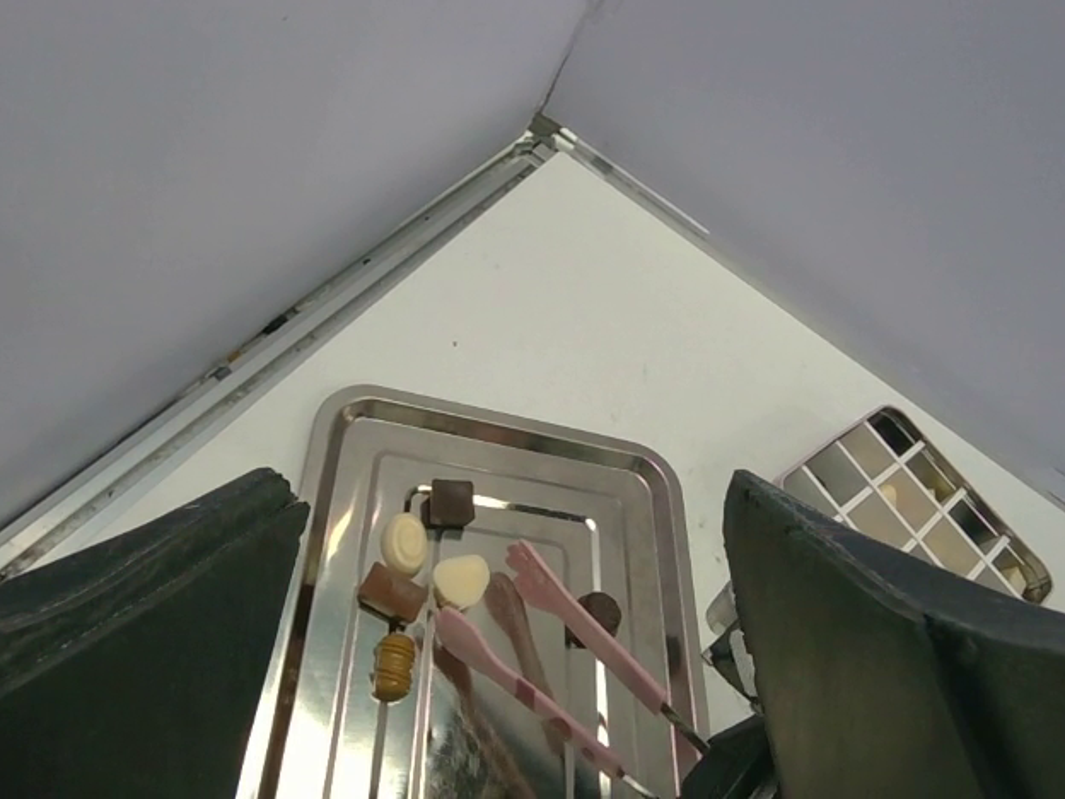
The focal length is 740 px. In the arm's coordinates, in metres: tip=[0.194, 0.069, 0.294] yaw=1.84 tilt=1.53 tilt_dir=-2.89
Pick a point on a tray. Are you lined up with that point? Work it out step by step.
Tray: pixel (579, 495)
Going straight down, the gripper lands at: (315, 755)
Offset right in the image ~ 0.147 m
Offset up in the image ~ 0.177 m
Image right, in the arm's axes = (cos(yaw), sin(yaw)) = (cos(1.84), sin(1.84)) = (-0.266, 0.964)
Image up, in the arm's axes = (-sin(yaw), cos(yaw)) = (-0.964, -0.266)
Move = offset right * image right + offset up * image up = 0.147 * (-0.266, 0.964) + 0.177 * (-0.964, -0.266) = (-0.210, 0.095) m
New position = tip + move = (0.194, 0.069) + (-0.210, 0.095) = (-0.016, 0.164) m
Distance to move = sqrt((-0.210)**2 + 0.095**2) = 0.230 m
Lined up (within 0.02 m)? 0.230 >= 0.02, so no
